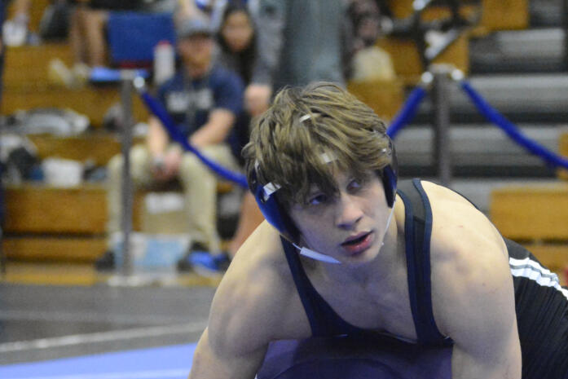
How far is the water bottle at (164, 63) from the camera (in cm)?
1828.5
